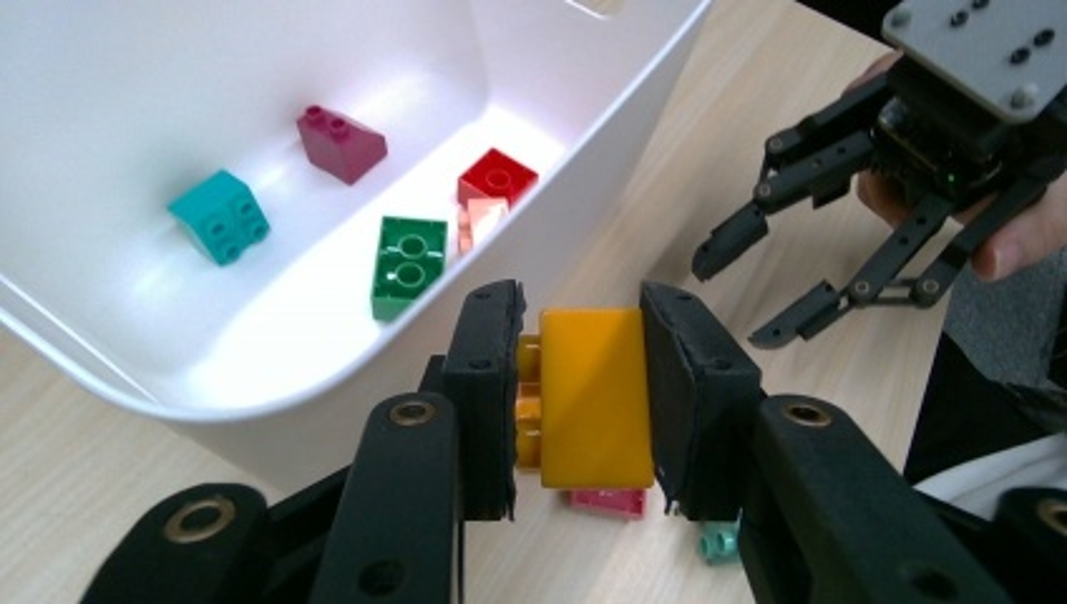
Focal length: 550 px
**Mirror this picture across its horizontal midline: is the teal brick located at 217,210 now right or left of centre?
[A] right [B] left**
[B] left

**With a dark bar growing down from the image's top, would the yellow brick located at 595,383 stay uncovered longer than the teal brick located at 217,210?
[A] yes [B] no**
[A] yes

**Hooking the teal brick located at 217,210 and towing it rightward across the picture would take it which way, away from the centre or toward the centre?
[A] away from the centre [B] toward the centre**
[B] toward the centre

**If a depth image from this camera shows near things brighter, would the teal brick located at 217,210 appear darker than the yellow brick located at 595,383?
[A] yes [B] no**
[A] yes

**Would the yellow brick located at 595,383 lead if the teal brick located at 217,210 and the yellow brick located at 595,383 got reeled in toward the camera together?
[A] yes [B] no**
[A] yes

